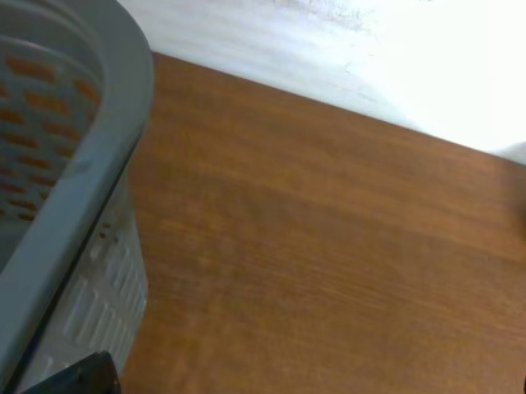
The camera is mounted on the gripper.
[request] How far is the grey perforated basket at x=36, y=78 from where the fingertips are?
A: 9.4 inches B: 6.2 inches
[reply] A
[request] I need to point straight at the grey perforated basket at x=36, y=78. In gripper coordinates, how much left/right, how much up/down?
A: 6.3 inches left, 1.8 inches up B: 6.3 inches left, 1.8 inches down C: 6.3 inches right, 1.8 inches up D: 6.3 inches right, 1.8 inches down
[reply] A
